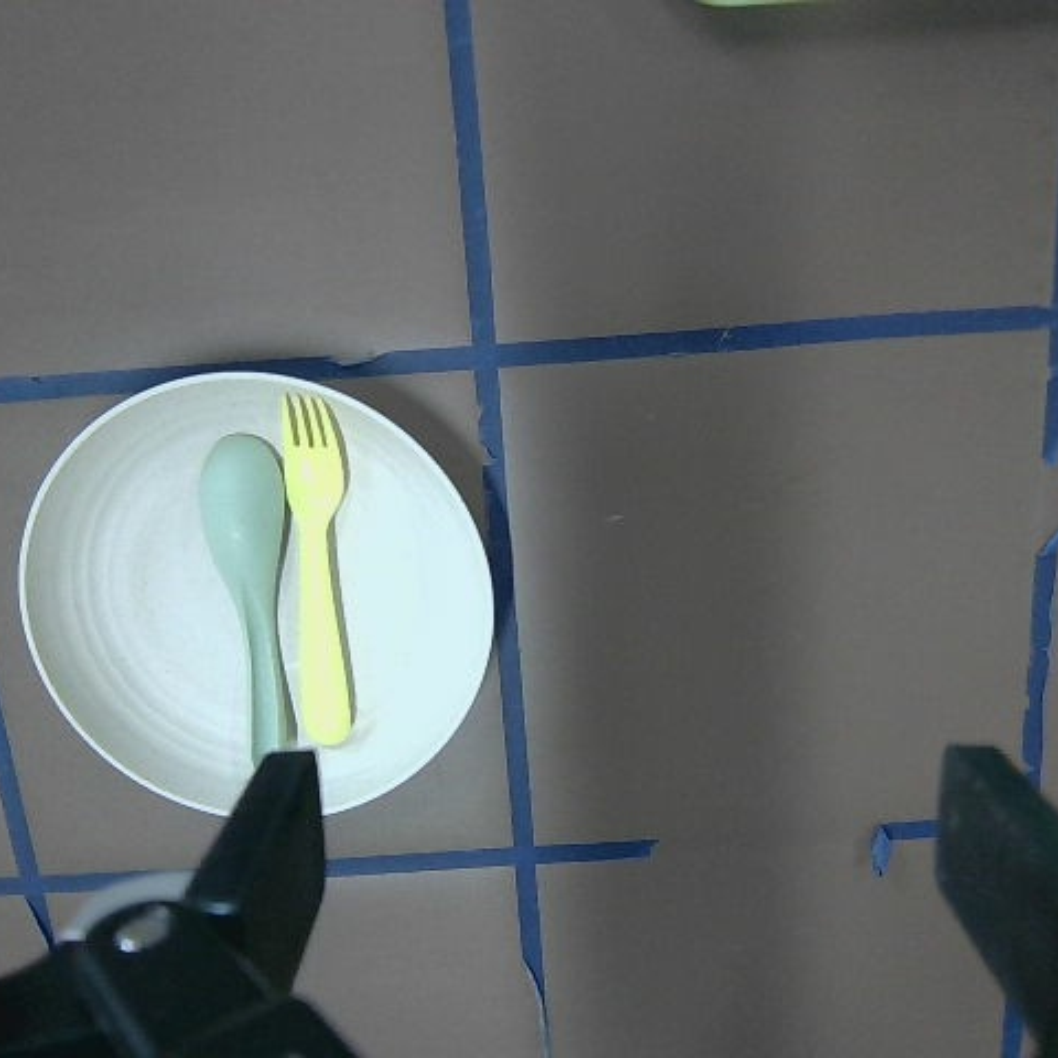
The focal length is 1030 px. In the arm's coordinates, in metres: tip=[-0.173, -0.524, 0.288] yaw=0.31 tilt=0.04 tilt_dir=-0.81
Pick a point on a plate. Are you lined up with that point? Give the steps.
Plate: pixel (126, 605)
Going straight down, the gripper lands at: (583, 453)
Gap right in the image ≈ -0.204 m
Gap up in the image ≈ -0.065 m
Image right, in the arm's axes = (cos(yaw), sin(yaw)) = (cos(0.31), sin(0.31)) = (0.952, 0.305)
Image up, in the arm's axes = (-sin(yaw), cos(yaw)) = (-0.305, 0.952)
Move = gap right · image right + gap up · image up = -0.204 · (0.952, 0.305) + (-0.065) · (-0.305, 0.952) = (-0.174, -0.124) m
New position = tip + move = (-0.173, -0.524) + (-0.174, -0.124) = (-0.347, -0.648) m
Length of the move = √((-0.174)² + (-0.124)²) = 0.214 m
Lined up (within 0.02 m)? 0.214 ≥ 0.02, so no
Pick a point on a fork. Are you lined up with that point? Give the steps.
Fork: pixel (311, 450)
Going straight down, the gripper lands at: (583, 453)
Gap right in the image ≈ -0.113 m
Gap up in the image ≈ 0.005 m
Image right, in the arm's axes = (cos(yaw), sin(yaw)) = (cos(0.31), sin(0.31)) = (0.952, 0.305)
Image up, in the arm's axes = (-sin(yaw), cos(yaw)) = (-0.305, 0.952)
Move = gap right · image right + gap up · image up = -0.113 · (0.952, 0.305) + 0.005 · (-0.305, 0.952) = (-0.109, -0.030) m
New position = tip + move = (-0.173, -0.524) + (-0.109, -0.030) = (-0.282, -0.554) m
Length of the move = √((-0.109)² + (-0.030)²) = 0.113 m
Lined up (within 0.02 m)? 0.113 ≥ 0.02, so no
